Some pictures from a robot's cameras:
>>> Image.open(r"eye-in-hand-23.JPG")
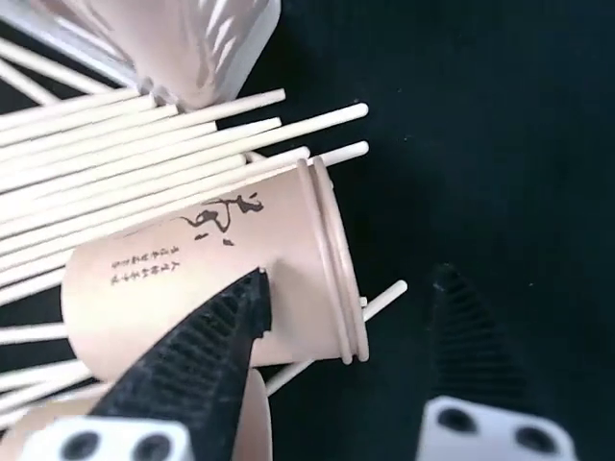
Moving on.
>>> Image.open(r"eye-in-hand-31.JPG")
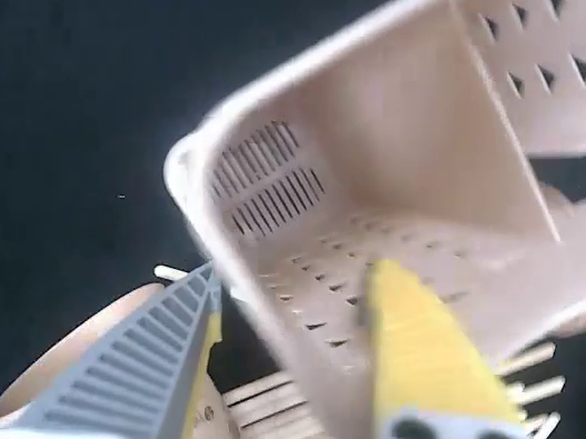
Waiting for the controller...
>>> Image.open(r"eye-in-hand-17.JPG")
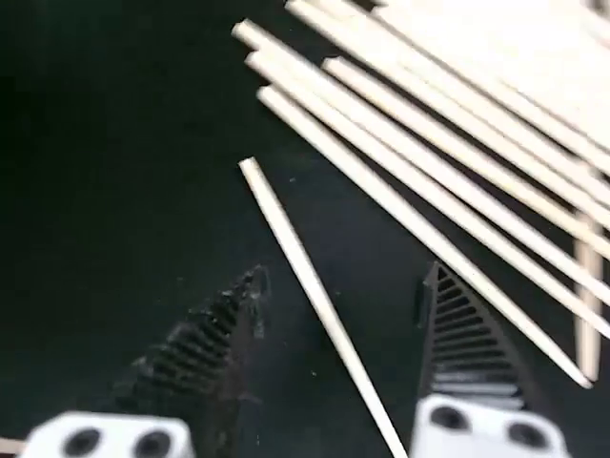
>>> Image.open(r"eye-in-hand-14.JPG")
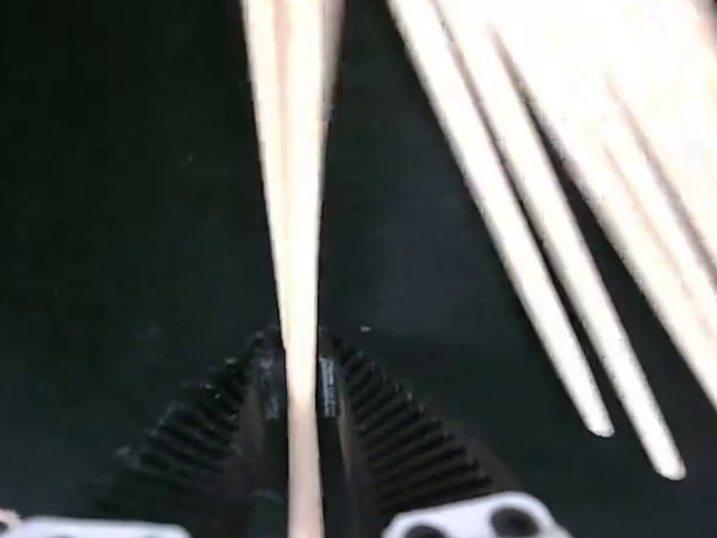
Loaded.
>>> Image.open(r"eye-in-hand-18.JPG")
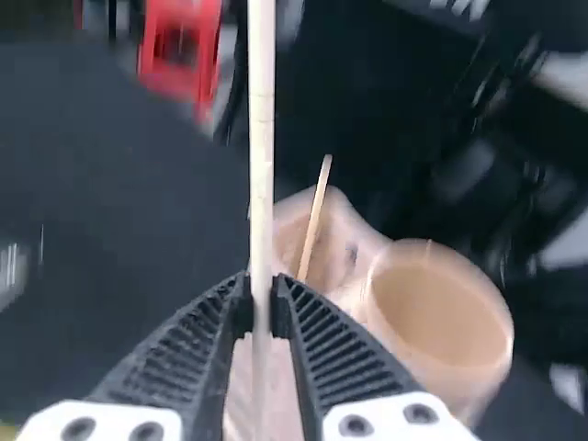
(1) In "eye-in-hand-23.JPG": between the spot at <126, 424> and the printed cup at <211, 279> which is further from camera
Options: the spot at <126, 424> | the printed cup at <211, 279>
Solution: the printed cup at <211, 279>
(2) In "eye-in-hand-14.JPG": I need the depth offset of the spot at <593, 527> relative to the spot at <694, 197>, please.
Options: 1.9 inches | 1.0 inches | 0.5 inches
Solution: 1.9 inches
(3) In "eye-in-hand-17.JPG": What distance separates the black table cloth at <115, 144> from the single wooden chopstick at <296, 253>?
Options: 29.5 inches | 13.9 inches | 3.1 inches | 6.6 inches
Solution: 3.1 inches
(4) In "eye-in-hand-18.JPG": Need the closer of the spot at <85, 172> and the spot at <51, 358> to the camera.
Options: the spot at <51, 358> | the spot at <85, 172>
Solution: the spot at <51, 358>
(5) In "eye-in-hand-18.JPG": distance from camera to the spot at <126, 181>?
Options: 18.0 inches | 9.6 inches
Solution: 18.0 inches
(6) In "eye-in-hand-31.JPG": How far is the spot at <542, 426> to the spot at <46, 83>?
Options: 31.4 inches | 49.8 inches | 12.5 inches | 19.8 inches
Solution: 12.5 inches
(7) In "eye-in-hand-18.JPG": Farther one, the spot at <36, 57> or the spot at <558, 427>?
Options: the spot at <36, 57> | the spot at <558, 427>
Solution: the spot at <36, 57>
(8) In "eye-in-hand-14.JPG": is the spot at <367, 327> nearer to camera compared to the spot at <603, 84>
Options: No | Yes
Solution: No
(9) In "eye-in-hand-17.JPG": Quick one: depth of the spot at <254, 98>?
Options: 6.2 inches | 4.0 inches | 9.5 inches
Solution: 6.2 inches
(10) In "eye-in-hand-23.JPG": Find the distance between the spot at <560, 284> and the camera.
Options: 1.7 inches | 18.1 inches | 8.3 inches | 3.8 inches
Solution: 8.3 inches
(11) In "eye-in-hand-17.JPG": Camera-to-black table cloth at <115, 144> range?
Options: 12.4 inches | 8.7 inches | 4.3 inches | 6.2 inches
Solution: 6.2 inches
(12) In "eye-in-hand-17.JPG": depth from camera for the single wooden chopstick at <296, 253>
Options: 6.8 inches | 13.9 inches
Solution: 6.8 inches
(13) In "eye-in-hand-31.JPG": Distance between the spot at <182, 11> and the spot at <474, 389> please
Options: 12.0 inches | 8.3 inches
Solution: 8.3 inches
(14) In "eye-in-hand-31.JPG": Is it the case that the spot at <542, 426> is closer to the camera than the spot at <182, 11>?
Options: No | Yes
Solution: No
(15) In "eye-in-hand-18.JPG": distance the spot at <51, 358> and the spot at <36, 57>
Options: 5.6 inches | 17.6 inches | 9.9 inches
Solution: 17.6 inches
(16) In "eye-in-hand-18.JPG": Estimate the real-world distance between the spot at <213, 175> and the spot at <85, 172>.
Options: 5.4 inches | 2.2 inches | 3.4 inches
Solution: 5.4 inches
